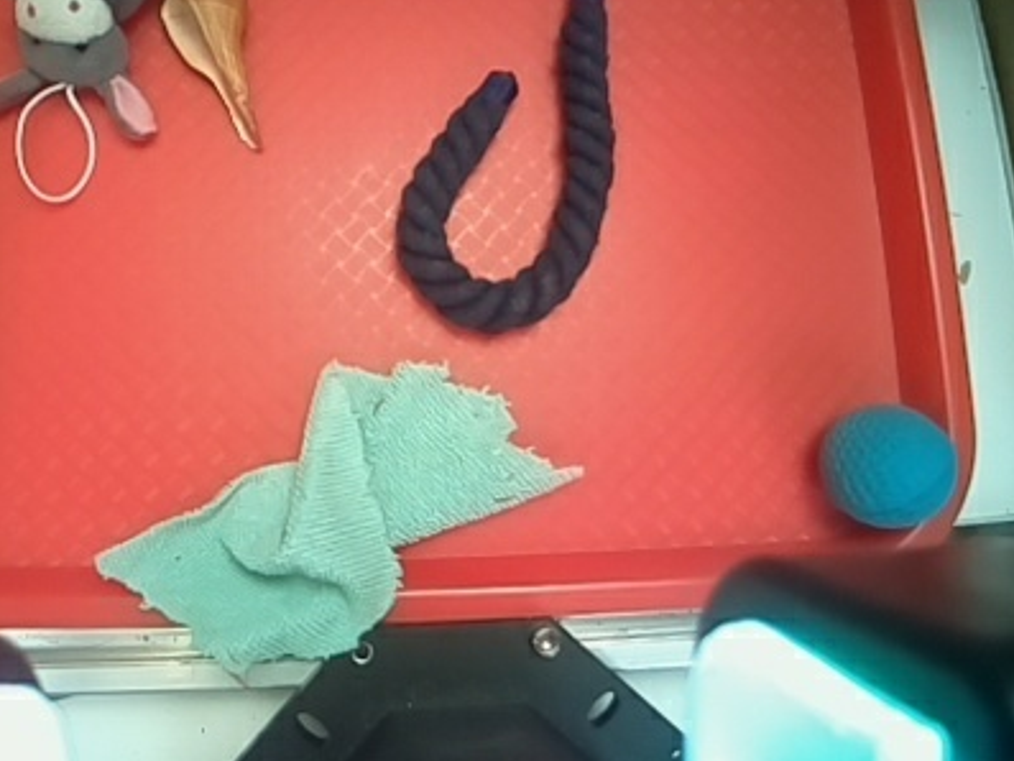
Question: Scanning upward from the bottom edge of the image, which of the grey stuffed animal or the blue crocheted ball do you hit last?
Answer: the grey stuffed animal

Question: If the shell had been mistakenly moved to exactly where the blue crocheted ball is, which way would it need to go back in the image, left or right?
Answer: left

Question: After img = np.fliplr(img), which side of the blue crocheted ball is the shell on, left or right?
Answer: right

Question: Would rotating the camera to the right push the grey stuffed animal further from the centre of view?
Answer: yes

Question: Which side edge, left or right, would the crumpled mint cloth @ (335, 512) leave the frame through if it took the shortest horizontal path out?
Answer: left

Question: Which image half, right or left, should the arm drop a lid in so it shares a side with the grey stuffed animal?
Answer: left

